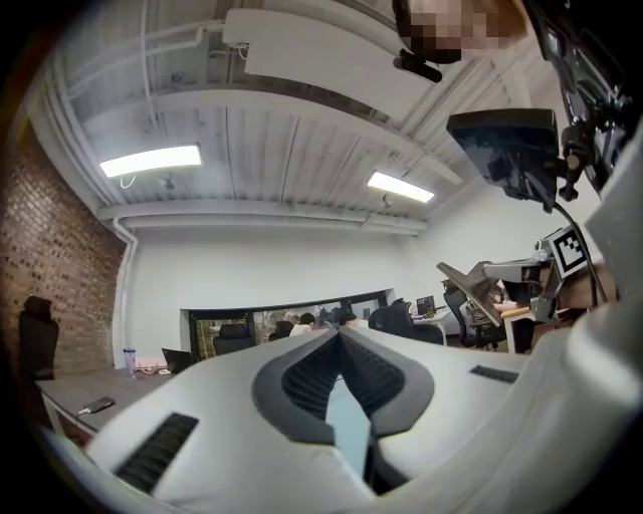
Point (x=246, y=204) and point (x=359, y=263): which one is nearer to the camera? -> Point (x=246, y=204), it seems.
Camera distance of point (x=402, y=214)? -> 3.2m.
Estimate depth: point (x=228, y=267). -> About 2.0m from the camera.
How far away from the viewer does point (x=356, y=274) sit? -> The depth is 2.7m.
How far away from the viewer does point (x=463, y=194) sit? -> About 2.2m from the camera.
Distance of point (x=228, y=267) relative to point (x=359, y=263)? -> ~2.2m
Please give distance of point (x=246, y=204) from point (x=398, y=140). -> Around 1.9m.
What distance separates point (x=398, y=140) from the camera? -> The camera is 1.3m from point (x=398, y=140).
